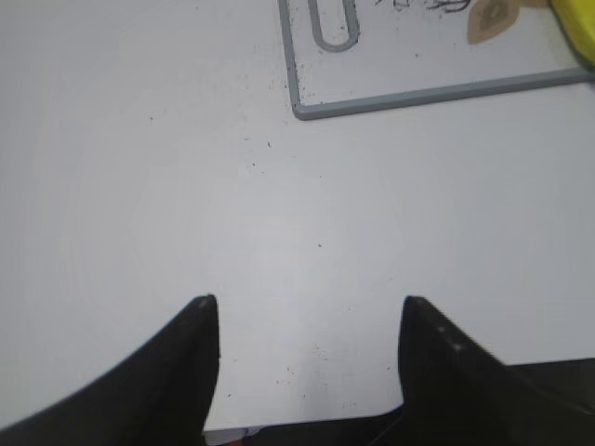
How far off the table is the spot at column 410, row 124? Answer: 0.0 cm
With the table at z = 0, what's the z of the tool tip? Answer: 22.3 cm
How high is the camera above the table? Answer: 34.7 cm
